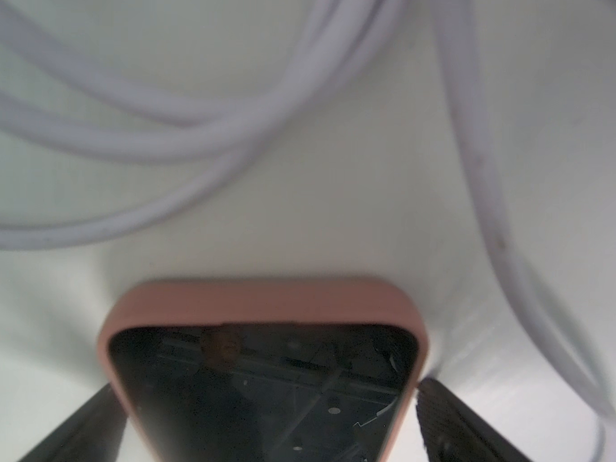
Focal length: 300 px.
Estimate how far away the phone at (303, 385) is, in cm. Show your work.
True span: about 7.8 cm
Edges: (111, 385), (416, 385)
Apparent span = 416 - 111 = 305 px
Depth = focal length * true span / apparent span = 300 * 7.8 / 305 = 7.7 cm
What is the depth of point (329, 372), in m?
0.07
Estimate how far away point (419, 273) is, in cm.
7.1
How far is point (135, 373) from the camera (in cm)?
7.7
